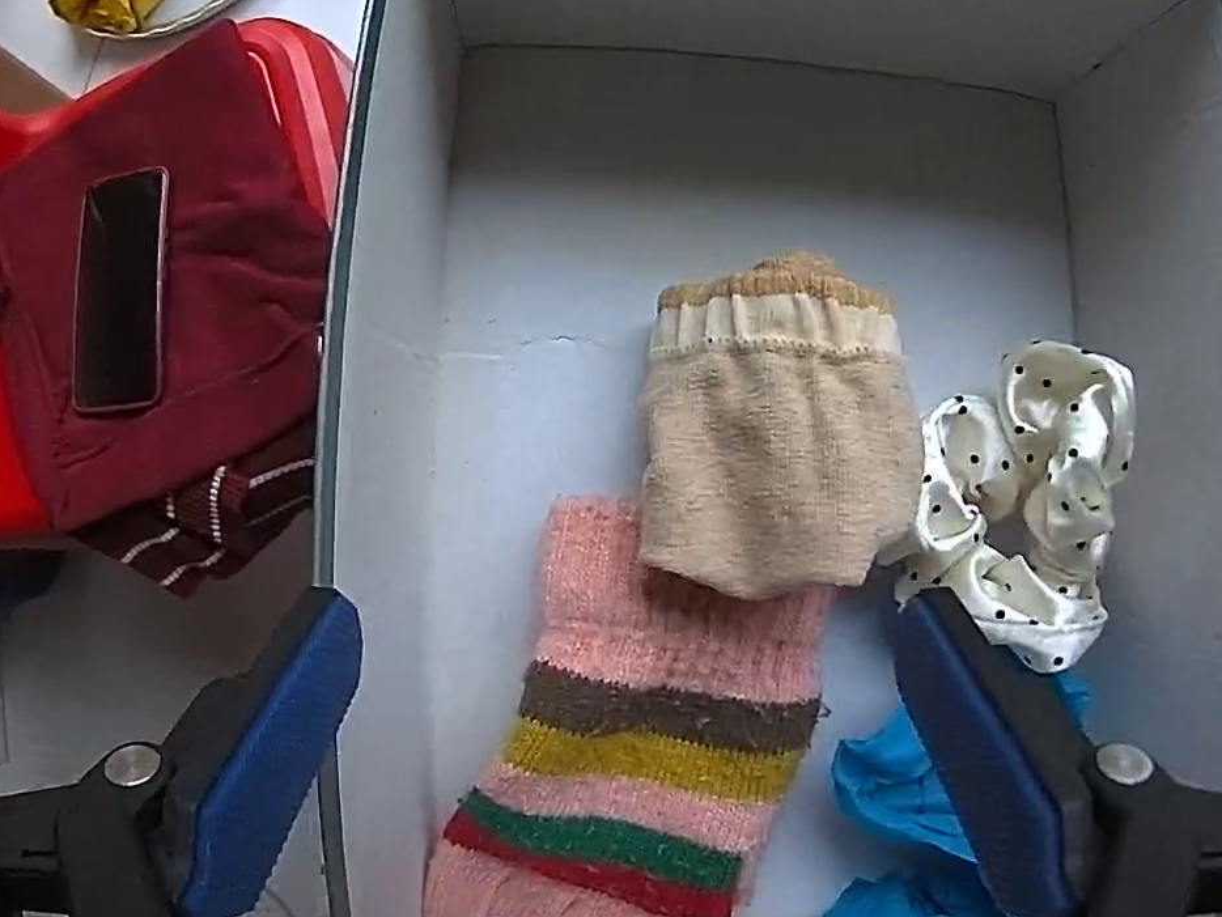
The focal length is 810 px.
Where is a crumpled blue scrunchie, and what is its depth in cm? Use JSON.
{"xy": [909, 883], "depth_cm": 19.7}
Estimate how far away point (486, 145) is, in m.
0.224
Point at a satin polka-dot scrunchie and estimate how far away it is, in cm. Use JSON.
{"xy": [1021, 497], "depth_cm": 19.4}
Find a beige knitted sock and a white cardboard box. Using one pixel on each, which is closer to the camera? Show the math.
Beige knitted sock: at (772, 458), depth ≈ 17.4 cm
White cardboard box: at (752, 7), depth ≈ 20.2 cm
Compare the depths: 17.4 < 20.2
Answer: beige knitted sock
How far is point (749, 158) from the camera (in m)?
0.228
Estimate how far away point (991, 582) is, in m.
0.184
